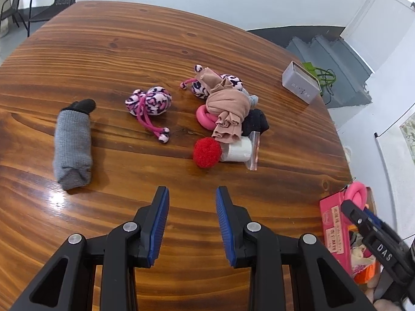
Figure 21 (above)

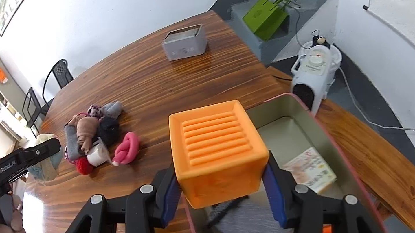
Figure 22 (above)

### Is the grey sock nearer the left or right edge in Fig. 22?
left

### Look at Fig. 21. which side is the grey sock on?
left

